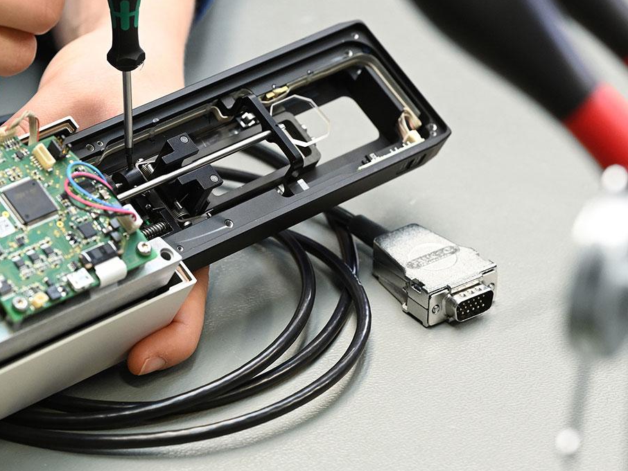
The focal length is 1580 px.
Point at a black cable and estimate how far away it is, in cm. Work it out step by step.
Location: (231, 386)
Edge pixels: (10, 440), (383, 230)
Size in the image = sqrt((383 - 10)^2 + (440 - 230)^2) = 428 px
Actual size: about 14.8 cm
Distance from the camera = focal length * actual size / size in the image = 1580 * 14.8 / 428 = 54.6 cm
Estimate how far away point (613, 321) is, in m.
0.363
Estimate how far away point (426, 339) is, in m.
0.576
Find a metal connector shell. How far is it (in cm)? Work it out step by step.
Location: (433, 275)
Edge pixels: (373, 246), (491, 303)
Size in the image = sqrt((491 - 373)^2 + (303 - 246)^2) = 131 px
Actual size: about 4.8 cm
Distance from the camera = focal length * actual size / size in the image = 1580 * 4.8 / 131 = 57.9 cm
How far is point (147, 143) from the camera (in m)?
0.598
